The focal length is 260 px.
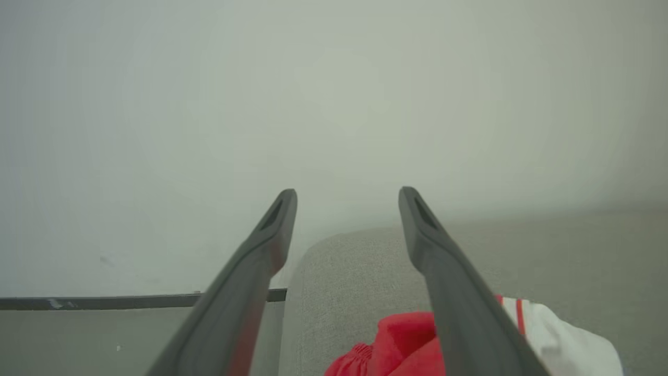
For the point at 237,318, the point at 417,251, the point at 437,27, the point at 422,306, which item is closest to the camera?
the point at 237,318

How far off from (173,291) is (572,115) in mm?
930

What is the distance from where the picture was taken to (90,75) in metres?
0.379

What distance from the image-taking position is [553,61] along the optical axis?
39.9 centimetres

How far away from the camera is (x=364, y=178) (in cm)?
50.1

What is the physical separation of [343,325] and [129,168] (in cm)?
46.3

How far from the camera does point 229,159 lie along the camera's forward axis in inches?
18.29

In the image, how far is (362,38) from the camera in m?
0.373

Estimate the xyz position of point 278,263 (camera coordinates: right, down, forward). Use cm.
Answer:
(-1.9, 2.7, 8.8)

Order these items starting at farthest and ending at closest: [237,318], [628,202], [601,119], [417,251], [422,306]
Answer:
[628,202] > [601,119] > [422,306] > [417,251] > [237,318]

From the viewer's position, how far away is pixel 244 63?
384 mm

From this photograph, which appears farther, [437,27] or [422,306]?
[437,27]

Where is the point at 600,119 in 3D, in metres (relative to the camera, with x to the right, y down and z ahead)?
(0.485, -0.121, 0.456)

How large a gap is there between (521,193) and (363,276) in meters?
0.425

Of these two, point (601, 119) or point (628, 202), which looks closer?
point (601, 119)

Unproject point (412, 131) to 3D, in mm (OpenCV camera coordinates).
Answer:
(135, -95, 456)

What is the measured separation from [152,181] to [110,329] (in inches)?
16.75

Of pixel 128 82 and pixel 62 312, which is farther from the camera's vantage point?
pixel 62 312

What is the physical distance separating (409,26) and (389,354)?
0.397 meters

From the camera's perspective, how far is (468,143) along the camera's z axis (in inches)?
18.56

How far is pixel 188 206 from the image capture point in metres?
0.510

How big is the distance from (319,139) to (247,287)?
1.315 feet

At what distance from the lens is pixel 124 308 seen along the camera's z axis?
25.41 inches
